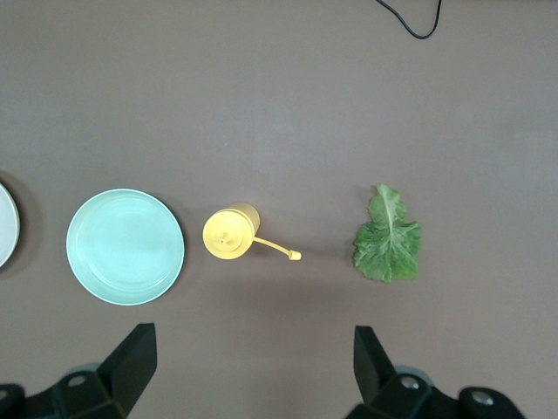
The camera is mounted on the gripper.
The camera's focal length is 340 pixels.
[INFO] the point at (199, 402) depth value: 61.4 centimetres
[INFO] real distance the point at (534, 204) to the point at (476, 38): 30.1 centimetres
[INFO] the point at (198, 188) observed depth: 58.1 centimetres
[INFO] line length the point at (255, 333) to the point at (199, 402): 16.8 centimetres
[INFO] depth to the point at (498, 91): 56.7 centimetres
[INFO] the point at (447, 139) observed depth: 57.4 centimetres
